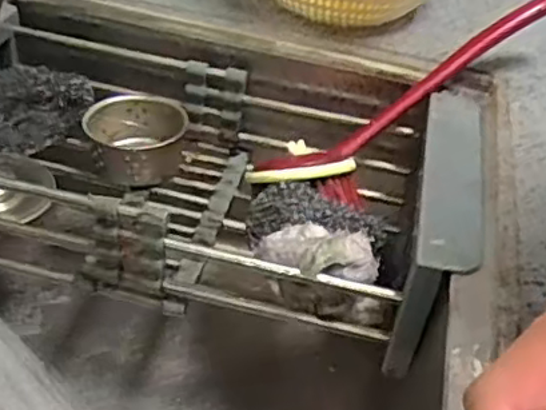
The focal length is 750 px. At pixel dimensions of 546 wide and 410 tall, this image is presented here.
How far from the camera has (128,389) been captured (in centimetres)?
53.2

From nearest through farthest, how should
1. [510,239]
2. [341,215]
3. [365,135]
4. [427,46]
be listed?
1. [510,239]
2. [341,215]
3. [365,135]
4. [427,46]

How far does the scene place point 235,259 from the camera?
426mm

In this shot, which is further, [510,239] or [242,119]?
[242,119]

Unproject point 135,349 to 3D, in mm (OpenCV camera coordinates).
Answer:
(-104, 109, 563)

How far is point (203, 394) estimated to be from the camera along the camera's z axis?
1.769 feet

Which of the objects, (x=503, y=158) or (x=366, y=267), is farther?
(x=503, y=158)

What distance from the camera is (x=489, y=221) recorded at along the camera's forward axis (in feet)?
1.412

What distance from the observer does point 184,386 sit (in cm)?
54.3

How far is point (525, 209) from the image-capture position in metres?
0.445

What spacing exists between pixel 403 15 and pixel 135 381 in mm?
354

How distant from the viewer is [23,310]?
1.913 feet

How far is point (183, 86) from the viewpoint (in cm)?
56.9

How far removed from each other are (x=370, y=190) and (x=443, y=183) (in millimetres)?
135

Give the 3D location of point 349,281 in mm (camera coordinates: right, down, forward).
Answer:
(42, 43, 420)

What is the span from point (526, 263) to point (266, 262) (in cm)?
13.9

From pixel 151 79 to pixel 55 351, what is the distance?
227 millimetres

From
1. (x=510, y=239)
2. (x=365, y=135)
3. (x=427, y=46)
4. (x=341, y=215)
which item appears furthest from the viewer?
(x=427, y=46)

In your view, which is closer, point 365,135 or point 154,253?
point 154,253

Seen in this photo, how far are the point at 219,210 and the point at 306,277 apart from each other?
129 millimetres

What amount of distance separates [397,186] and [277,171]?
12.5cm

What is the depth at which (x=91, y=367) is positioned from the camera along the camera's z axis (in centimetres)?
54.6

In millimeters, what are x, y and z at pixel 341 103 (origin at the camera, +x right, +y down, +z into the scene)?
(51, -77, 580)
